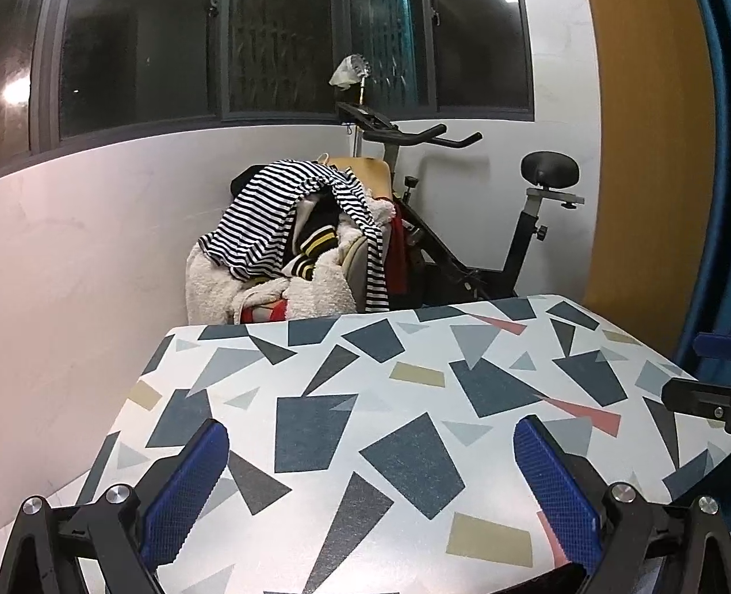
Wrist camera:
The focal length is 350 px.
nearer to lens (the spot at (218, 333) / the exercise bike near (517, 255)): spot at (218, 333)
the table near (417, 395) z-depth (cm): 48.9
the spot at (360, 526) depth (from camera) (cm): 29.5
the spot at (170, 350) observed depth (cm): 61.5
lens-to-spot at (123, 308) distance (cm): 93.6
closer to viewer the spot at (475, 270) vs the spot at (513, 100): spot at (475, 270)
